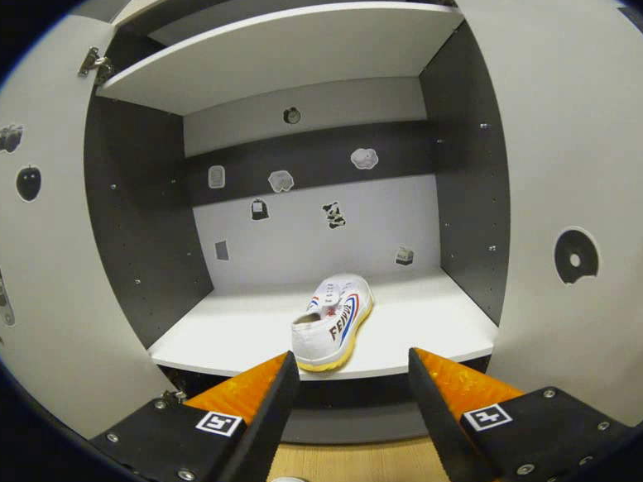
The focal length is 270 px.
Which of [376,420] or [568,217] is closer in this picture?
[568,217]

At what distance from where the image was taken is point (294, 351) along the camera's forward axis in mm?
267

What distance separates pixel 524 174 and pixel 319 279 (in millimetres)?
449

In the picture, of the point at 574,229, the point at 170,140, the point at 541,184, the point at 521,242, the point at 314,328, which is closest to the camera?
the point at 574,229

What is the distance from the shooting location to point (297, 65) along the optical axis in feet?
1.113

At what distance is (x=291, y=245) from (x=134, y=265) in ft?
1.004

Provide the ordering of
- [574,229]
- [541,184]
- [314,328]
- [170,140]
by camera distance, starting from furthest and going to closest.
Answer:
[170,140], [314,328], [541,184], [574,229]

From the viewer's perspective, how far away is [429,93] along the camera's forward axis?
370 mm

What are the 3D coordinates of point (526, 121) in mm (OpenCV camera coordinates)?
(152, -101, 133)

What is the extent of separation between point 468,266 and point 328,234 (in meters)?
0.271

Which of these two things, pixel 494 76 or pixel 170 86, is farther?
pixel 170 86

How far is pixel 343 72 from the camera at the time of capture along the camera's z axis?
38.6 cm

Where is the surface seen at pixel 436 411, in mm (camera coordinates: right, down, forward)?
(45, 82, 80)

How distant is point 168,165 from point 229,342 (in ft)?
1.243

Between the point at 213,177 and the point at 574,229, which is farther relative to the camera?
the point at 213,177

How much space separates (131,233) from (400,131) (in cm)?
51.0

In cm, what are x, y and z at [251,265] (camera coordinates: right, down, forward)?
(-15.1, 6.1, 55.0)

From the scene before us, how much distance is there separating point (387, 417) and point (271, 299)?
32.6 cm

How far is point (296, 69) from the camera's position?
35.2 centimetres

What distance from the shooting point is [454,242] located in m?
0.412

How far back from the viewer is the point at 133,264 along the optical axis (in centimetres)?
32.7

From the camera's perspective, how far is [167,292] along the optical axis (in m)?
0.401

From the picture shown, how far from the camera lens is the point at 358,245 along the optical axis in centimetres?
52.0
